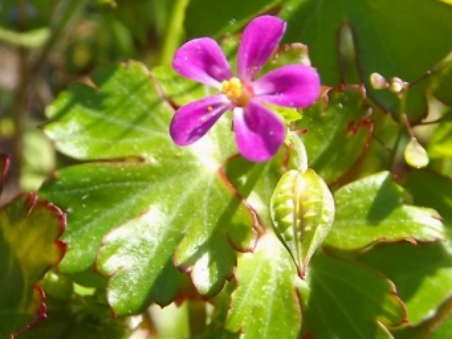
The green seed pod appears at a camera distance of 10.1 cm.
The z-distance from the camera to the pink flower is 10.5 cm.
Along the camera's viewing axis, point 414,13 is 11.9 cm out.
